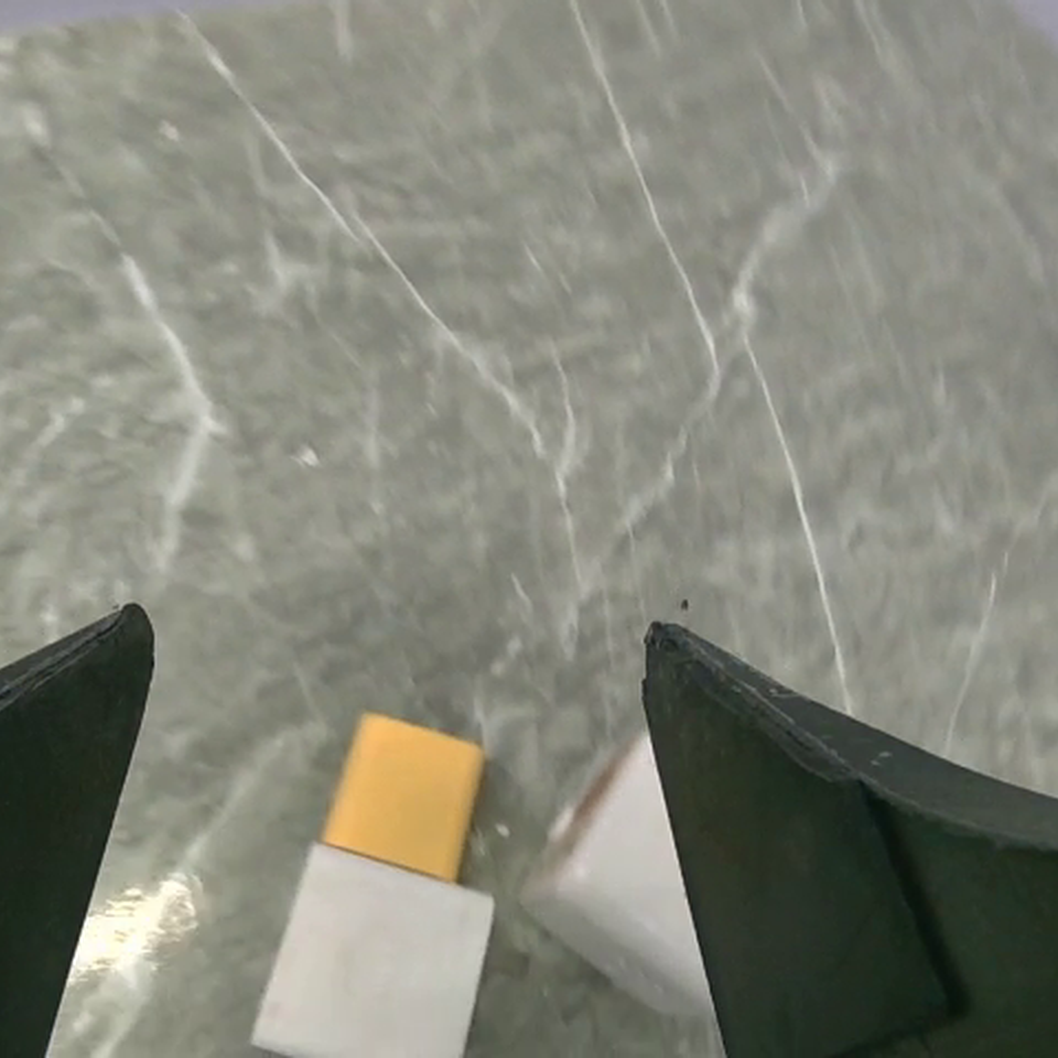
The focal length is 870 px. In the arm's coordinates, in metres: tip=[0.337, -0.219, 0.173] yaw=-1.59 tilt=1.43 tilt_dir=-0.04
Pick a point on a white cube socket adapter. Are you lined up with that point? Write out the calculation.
White cube socket adapter: at (375, 979)
Spot straight below the gripper: (333, 811)
Gap right in the picture ≈ 0.015 m
Gap up in the picture ≈ -0.045 m
Picture right, in the arm's axes = (cos(yaw), sin(yaw)) = (cos(-1.59), sin(-1.59)) = (-0.019, -1.000)
Picture up, in the arm's axes = (-sin(yaw), cos(yaw)) = (1.000, -0.019)
Move = gap right * picture right + gap up * picture up = 0.015 * (-0.019, -1.000) + (-0.045) * (1.000, -0.019) = (-0.045, -0.014) m
Target = tip + move = (0.337, -0.219) + (-0.045, -0.014) = (0.292, -0.233) m
Distance to move = sqrt((-0.045)^2 + (-0.014)^2) = 0.047 m
Lined up (within 0.02 m)? 0.047 >= 0.02, so no
